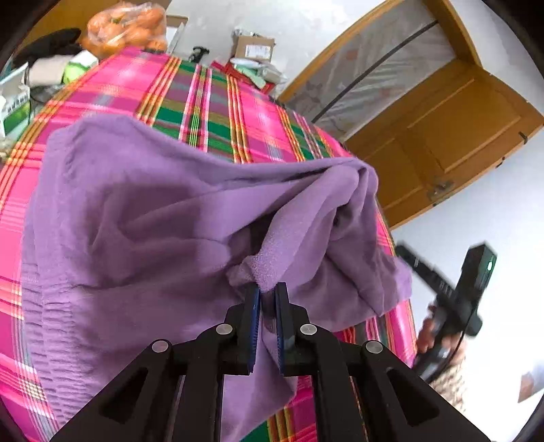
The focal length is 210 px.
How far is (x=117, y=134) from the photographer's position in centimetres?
12.9

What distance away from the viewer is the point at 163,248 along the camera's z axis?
0.124 meters

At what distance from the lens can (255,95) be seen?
39.8 cm

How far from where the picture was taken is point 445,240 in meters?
0.982

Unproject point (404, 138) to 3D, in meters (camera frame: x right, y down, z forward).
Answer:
(0.966, -0.693, 1.184)

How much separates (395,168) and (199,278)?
4.835 feet

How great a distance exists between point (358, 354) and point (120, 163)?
190 mm

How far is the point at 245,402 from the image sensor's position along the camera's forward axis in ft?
0.434

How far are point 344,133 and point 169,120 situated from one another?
1.862 meters

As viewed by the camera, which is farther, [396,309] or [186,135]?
[396,309]

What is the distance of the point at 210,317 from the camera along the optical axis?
0.132 m

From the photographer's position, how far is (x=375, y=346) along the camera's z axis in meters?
0.062

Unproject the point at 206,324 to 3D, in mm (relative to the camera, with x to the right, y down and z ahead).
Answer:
(-43, 62, 128)

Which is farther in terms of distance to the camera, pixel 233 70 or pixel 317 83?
pixel 317 83

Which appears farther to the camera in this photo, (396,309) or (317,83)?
(317,83)

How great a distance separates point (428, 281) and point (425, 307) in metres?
1.186

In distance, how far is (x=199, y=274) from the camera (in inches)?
5.31

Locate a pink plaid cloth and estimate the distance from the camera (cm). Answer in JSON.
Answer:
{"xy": [210, 112], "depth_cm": 27.6}
